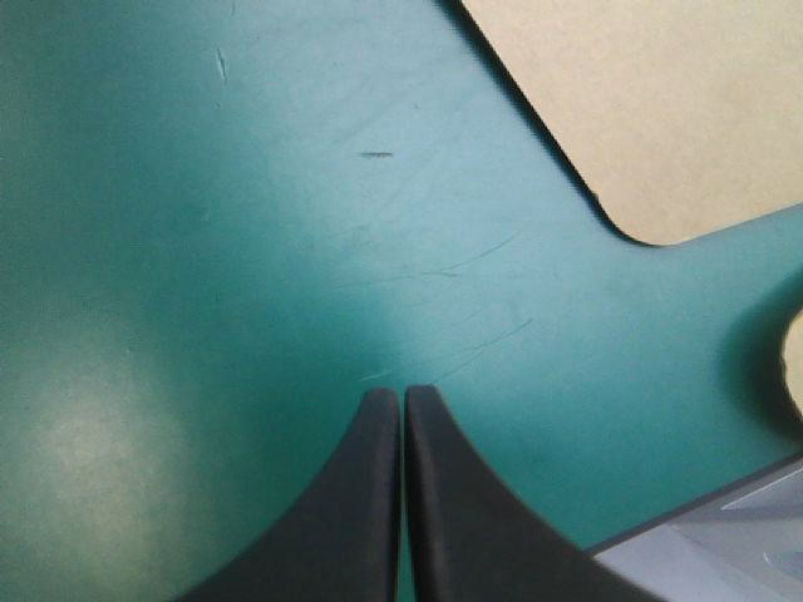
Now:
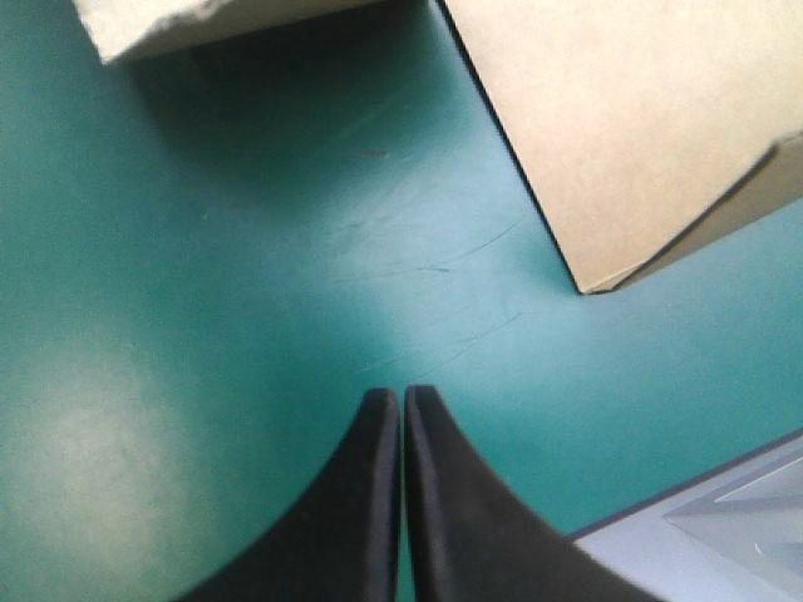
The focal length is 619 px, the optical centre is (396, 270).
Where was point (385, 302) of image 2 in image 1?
[391, 308]
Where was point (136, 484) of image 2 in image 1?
[131, 496]
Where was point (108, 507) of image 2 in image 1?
[102, 519]
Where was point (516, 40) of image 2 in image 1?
[527, 38]
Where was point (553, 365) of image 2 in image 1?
[566, 374]
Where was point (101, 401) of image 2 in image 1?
[95, 409]
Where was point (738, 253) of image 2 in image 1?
[757, 259]
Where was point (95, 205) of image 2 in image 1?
[93, 205]
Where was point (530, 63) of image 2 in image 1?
[541, 61]
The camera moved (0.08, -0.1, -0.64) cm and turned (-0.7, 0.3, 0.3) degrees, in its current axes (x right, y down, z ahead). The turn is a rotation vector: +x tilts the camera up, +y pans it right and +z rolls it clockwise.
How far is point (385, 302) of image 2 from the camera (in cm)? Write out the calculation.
In image 1: (391, 308)
Lens distortion: small
With the camera's turn undone = (391, 308) rotated by (0.7, -0.3, -0.3) degrees = (388, 300)
Shift in x = 388 - 385 = 3 px, too small to triangulate
Depth by eye ≈ 18.7 cm
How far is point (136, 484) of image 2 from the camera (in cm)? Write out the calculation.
In image 1: (131, 496)
Lens distortion: small
With the camera's turn undone = (131, 496) rotated by (0.7, -0.3, -0.3) degrees = (129, 489)
Shift in x = 129 - 136 = -7 px, too small to triangulate
Depth by eye ≈ 17.9 cm
